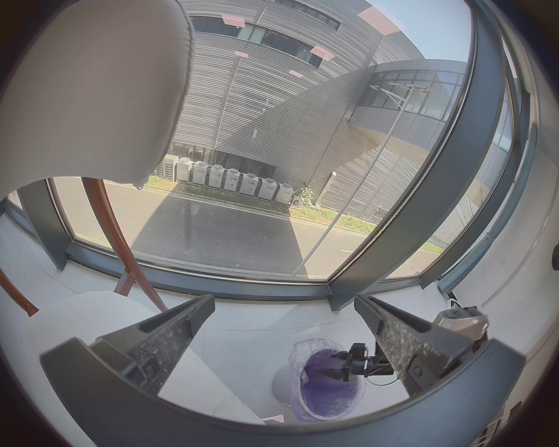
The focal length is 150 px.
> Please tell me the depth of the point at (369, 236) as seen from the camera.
Around 57.2 centimetres
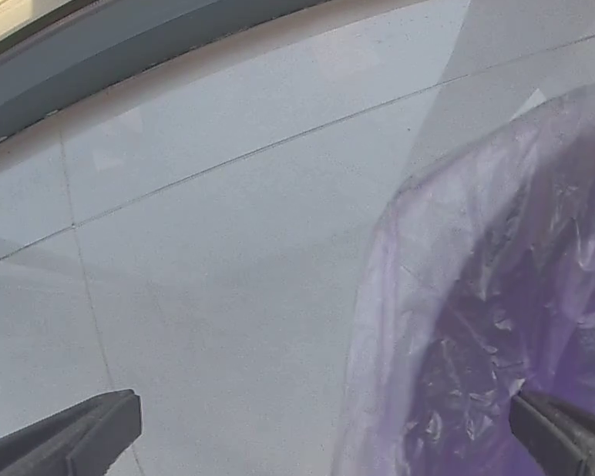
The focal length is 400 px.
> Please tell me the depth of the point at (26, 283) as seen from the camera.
Around 36.4 centimetres
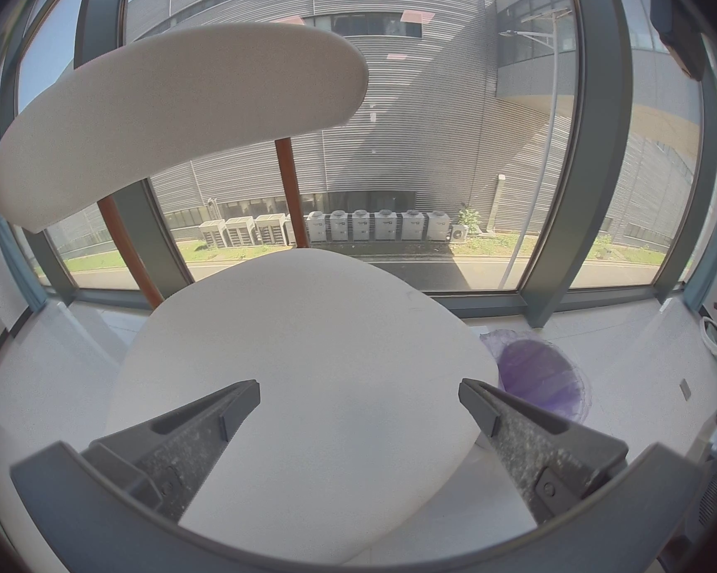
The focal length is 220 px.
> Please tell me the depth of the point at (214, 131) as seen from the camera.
Around 22.5 centimetres
